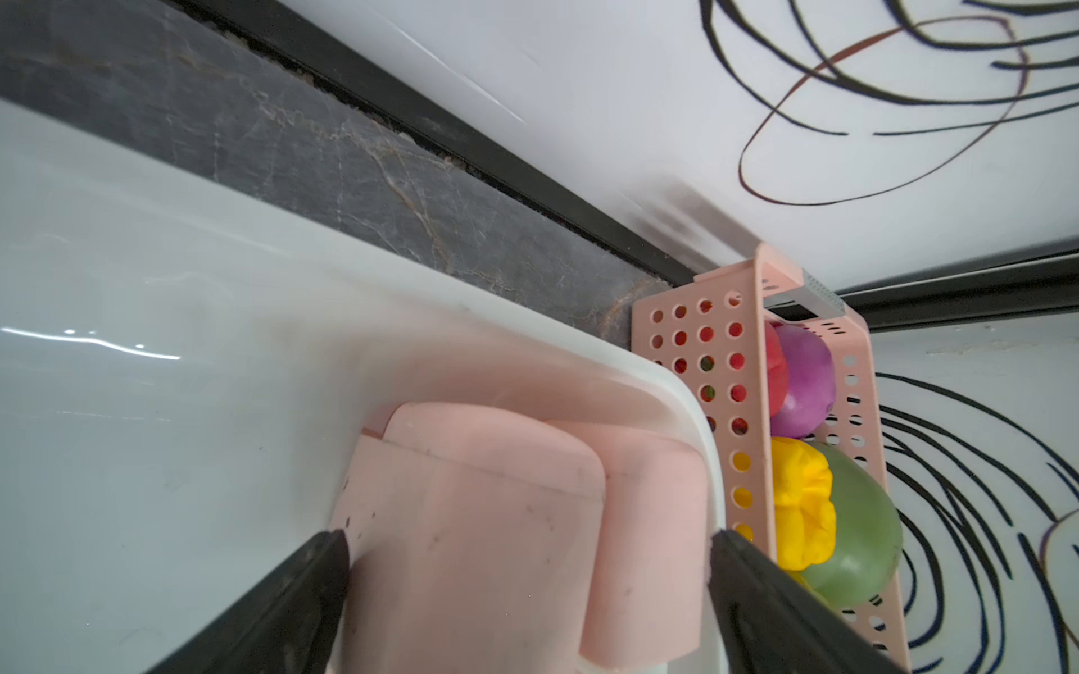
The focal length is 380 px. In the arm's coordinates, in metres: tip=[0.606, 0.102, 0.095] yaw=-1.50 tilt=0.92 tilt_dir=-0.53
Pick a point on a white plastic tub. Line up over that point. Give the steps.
White plastic tub: pixel (211, 333)
Spot straight below the gripper: (530, 550)
Offset right in the picture ≈ -0.074 m
Offset up in the picture ≈ 0.053 m
Picture right, in the arm's axes = (cos(yaw), sin(yaw)) = (cos(-1.50), sin(-1.50)) = (0.071, -0.997)
Picture up, in the arm's axes = (-sin(yaw), cos(yaw)) = (0.997, 0.071)
Move = offset right × picture right + offset up × picture up = -0.074 × (0.071, -0.997) + 0.053 × (0.997, 0.071) = (0.048, 0.078) m
New position = tip + move = (0.606, 0.102) + (0.048, 0.078) = (0.654, 0.180) m
Length of the move = √(0.048² + 0.078²) = 0.092 m
Lined up to begin with (within 0.02 m)? 0.092 ≥ 0.02, so no
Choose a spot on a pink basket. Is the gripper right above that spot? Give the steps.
Pink basket: pixel (698, 326)
Spot straight below the gripper: (530, 550)
Offset right in the picture ≈ 0.131 m
Offset up in the picture ≈ 0.082 m
Picture right, in the arm's axes = (cos(yaw), sin(yaw)) = (cos(-1.50), sin(-1.50)) = (0.071, -0.997)
Picture up, in the arm's axes = (-sin(yaw), cos(yaw)) = (0.997, 0.071)
Move = offset right × picture right + offset up × picture up = 0.131 × (0.071, -0.997) + 0.082 × (0.997, 0.071) = (0.091, -0.125) m
New position = tip + move = (0.606, 0.102) + (0.091, -0.125) = (0.697, -0.023) m
Length of the move = √(0.091² + (-0.125)²) = 0.155 m
Lined up (within 0.02 m)? 0.155 ≥ 0.02, so no
